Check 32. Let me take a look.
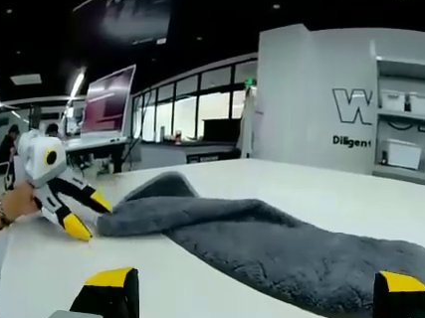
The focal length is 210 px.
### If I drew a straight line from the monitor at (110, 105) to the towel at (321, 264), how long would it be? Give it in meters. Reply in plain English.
About 0.76m.

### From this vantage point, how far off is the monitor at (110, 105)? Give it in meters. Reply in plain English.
0.68m, roughly.

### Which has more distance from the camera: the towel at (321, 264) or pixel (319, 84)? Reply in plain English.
It would be pixel (319, 84).

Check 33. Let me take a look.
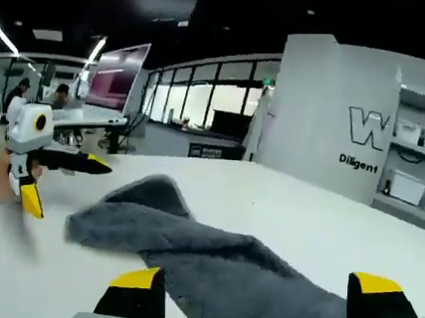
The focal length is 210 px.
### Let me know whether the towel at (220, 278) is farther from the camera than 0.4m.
No

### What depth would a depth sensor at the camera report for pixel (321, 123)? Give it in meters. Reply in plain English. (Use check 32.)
2.48m from the camera.

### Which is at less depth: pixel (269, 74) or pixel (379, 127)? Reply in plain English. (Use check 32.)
It's pixel (379, 127).

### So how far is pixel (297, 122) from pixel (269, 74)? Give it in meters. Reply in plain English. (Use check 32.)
The distance is about 0.85m.

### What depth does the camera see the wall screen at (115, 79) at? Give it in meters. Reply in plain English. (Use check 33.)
Roughly 0.62m.

